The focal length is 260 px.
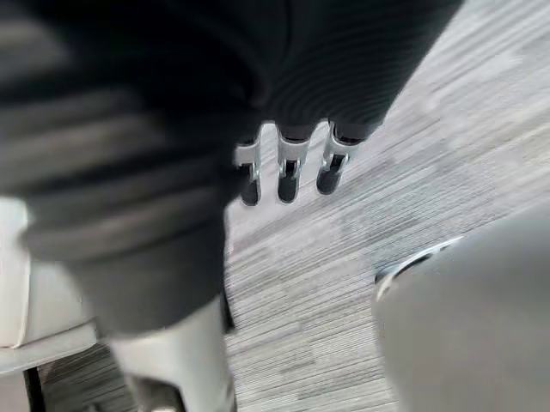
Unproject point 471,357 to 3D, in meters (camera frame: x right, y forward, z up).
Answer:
(0.079, 0.099, -0.054)

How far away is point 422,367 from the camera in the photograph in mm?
114

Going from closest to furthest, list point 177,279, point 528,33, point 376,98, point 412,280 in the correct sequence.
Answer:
point 177,279, point 376,98, point 412,280, point 528,33

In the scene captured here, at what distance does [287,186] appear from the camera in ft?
0.616

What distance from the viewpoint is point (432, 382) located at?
0.110 metres

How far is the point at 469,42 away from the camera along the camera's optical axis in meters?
0.477

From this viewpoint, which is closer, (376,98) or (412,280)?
(376,98)

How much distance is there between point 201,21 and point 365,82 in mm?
46

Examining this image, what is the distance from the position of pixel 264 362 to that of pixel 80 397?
748mm

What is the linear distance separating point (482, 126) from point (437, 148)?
7.8cm

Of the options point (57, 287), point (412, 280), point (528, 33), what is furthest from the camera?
point (57, 287)

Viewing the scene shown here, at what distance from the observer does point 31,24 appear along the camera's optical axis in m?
0.033

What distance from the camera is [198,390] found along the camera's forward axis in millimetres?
64

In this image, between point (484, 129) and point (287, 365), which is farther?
point (287, 365)

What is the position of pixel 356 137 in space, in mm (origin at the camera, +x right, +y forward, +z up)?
(37, 106, 32)

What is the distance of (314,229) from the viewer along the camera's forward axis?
23.04 inches

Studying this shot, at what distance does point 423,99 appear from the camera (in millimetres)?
504

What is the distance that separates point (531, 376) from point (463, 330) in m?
0.023

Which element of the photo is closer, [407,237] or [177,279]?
[177,279]

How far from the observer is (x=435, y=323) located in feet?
0.373

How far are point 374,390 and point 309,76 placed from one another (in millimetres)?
628

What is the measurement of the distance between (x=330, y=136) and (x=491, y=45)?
579mm

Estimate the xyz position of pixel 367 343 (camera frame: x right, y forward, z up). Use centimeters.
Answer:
(20.5, 52.7, -25.9)
